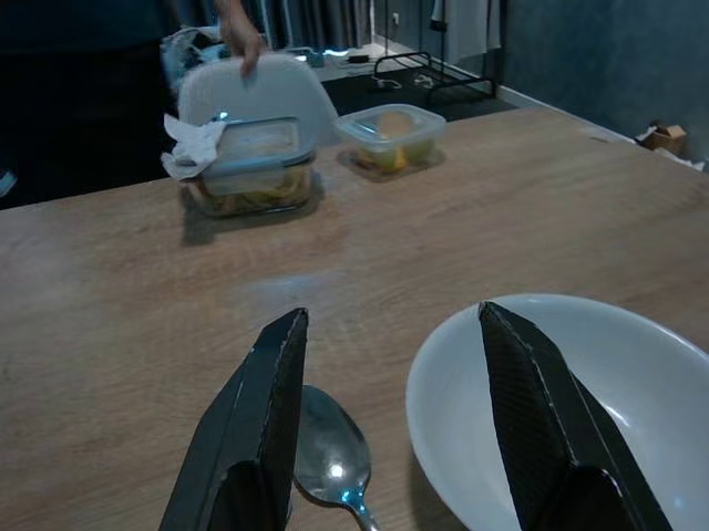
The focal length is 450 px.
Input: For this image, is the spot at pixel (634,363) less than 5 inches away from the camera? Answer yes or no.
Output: no
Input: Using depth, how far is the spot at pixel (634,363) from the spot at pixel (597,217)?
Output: ~8.3 inches
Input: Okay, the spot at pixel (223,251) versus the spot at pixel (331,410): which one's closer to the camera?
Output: the spot at pixel (331,410)
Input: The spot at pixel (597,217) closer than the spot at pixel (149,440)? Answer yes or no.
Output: no
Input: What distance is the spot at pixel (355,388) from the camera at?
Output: ~10.6 inches
